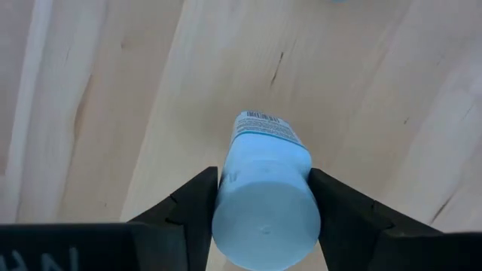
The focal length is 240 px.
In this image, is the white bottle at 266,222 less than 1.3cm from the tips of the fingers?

no

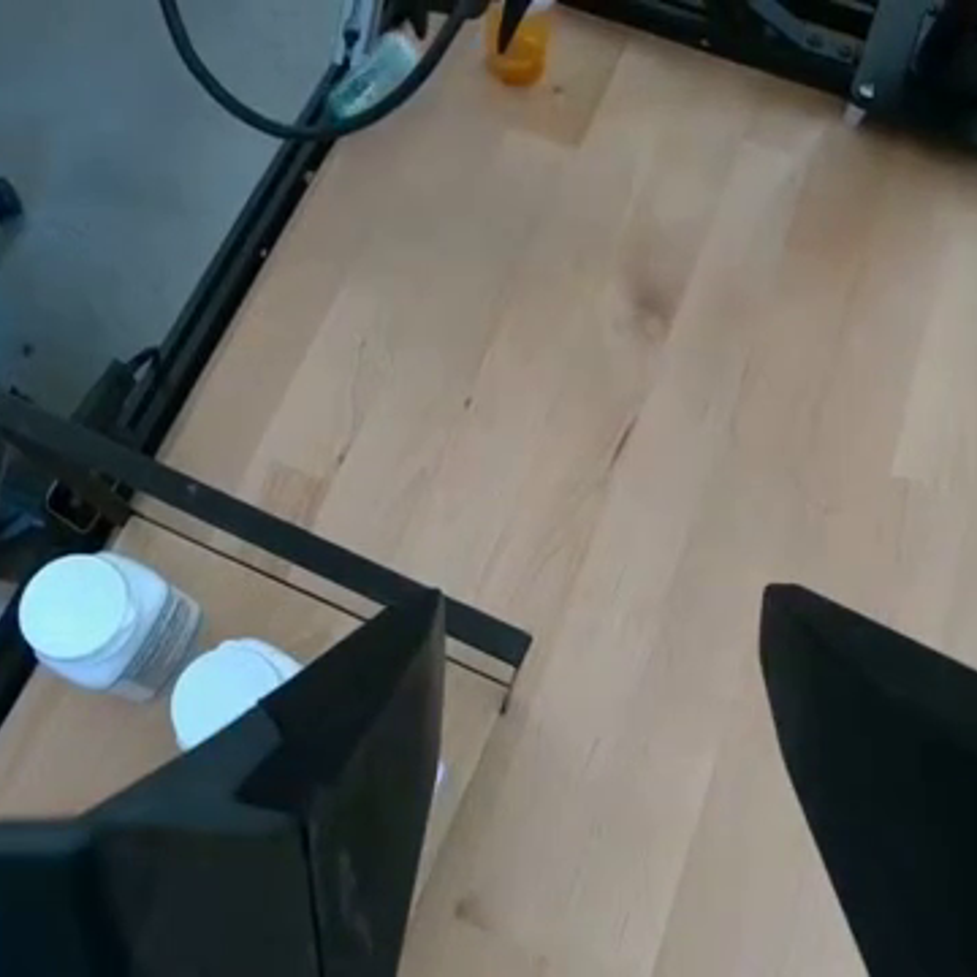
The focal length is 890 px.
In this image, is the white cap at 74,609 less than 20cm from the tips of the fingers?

no

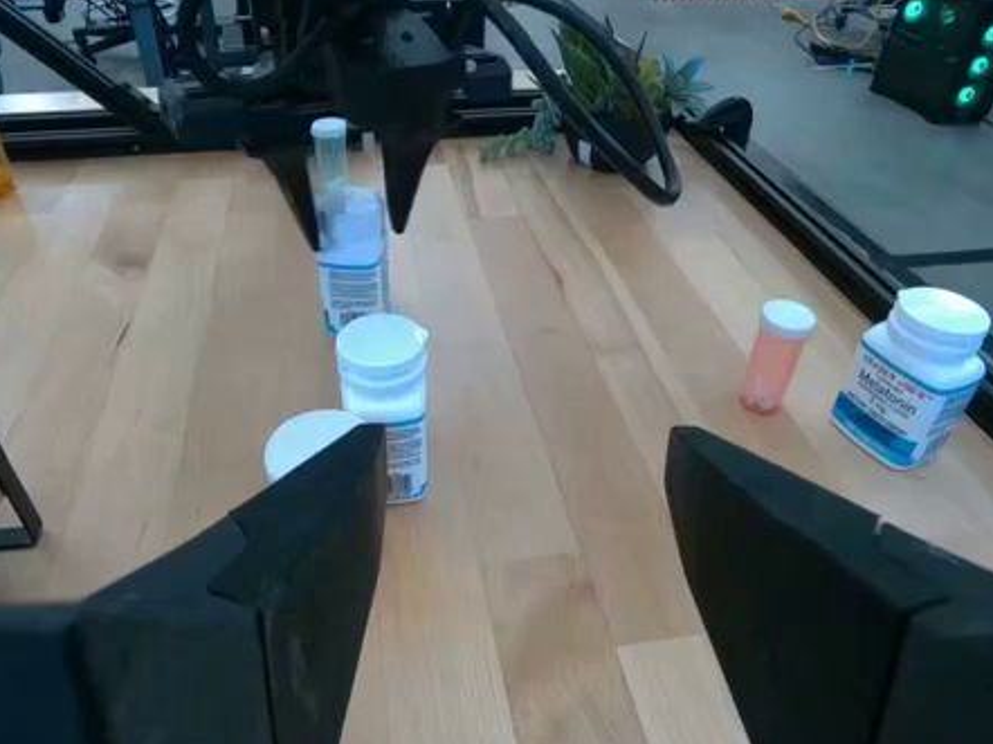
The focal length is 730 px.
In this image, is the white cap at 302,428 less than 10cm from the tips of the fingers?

no

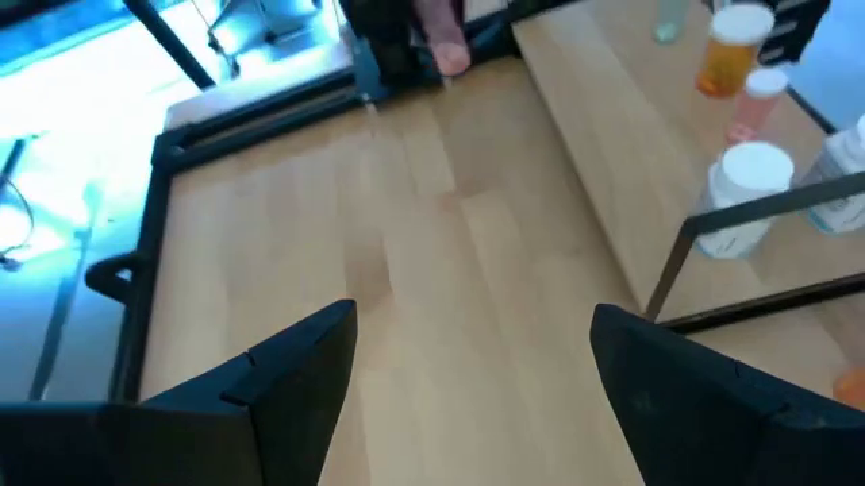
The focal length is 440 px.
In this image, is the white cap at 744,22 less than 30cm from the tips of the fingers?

no

